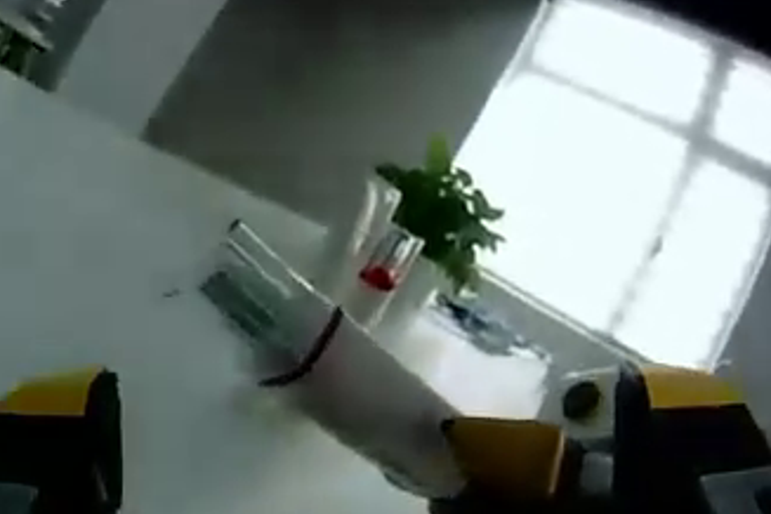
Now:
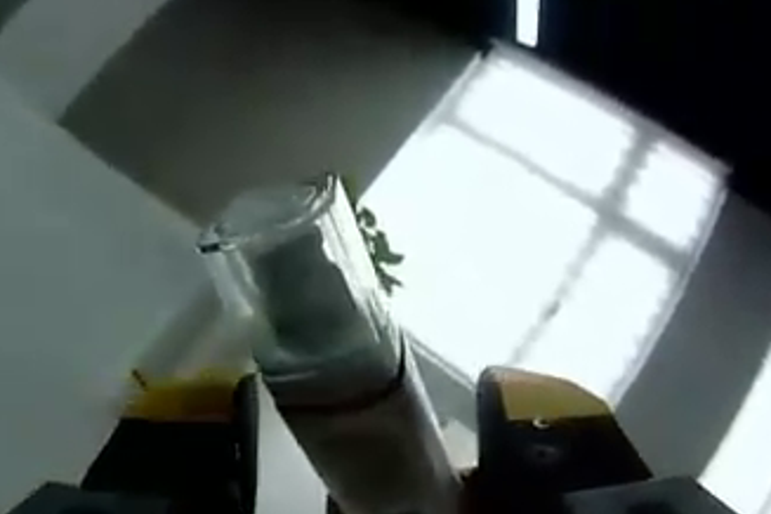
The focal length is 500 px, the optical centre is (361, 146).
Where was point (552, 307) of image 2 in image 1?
[656, 244]
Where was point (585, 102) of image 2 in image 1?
[659, 29]
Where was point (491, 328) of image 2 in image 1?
[598, 270]
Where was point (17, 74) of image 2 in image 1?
[92, 99]
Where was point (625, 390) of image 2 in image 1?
[735, 323]
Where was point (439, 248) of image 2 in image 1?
[538, 197]
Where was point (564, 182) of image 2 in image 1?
[651, 114]
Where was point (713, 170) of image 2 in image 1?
out of view
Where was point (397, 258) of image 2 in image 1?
[497, 213]
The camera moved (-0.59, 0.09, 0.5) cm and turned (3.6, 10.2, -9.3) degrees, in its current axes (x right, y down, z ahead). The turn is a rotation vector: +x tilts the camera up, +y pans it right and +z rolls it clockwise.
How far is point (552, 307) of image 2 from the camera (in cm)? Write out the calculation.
In image 1: (656, 244)
Lens distortion: too large to triangulate
Estimated depth ≈ 229.2 cm
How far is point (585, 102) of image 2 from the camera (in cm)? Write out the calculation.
In image 1: (659, 29)
Lens distortion: too large to triangulate
Estimated depth ≈ 274.7 cm
